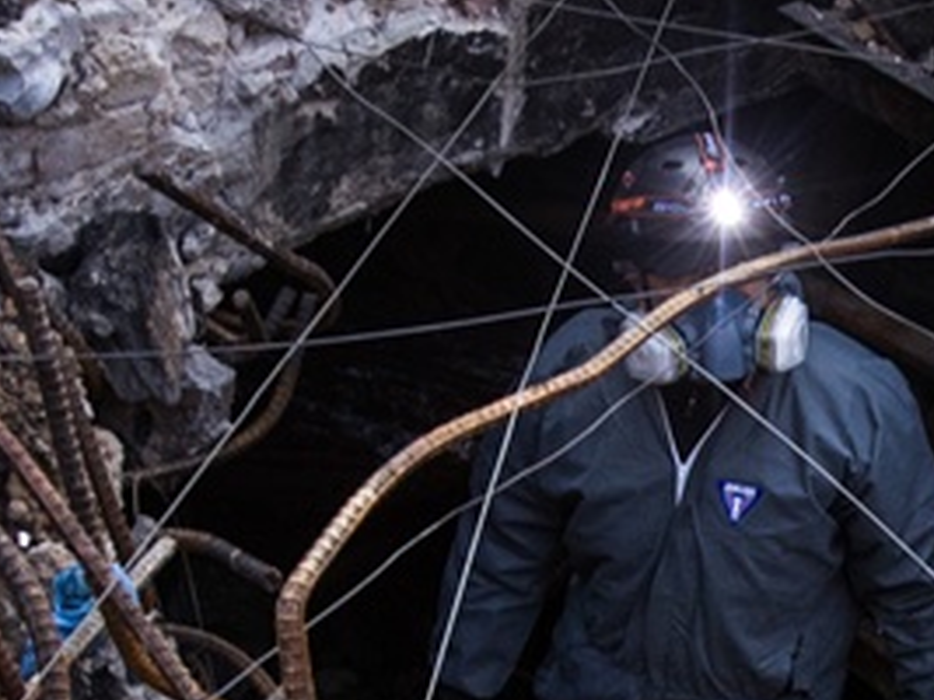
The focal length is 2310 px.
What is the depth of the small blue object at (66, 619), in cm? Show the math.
Opposite edges: (93, 589), (20, 668)
Physical size: about 17.4 cm
Size in pixels = sqrt((93 - 20)^2 + (668 - 589)^2) = 108 px
Depth = focal length * physical size / size in pixels = 2310 * 17.4 / 108 = 372.2 cm
